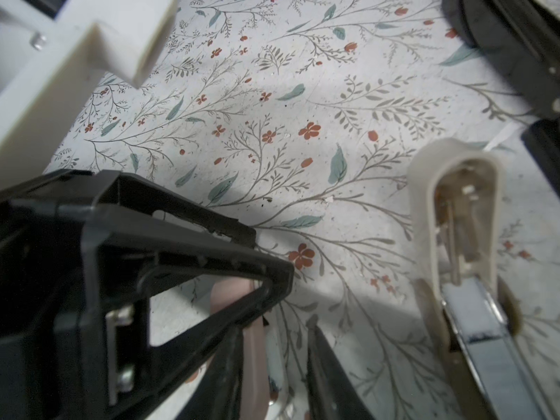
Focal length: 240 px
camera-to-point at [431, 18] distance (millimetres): 195
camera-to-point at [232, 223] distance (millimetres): 140
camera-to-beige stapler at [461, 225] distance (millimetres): 85
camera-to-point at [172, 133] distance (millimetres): 253
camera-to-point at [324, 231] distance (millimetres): 150
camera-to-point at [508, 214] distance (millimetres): 121
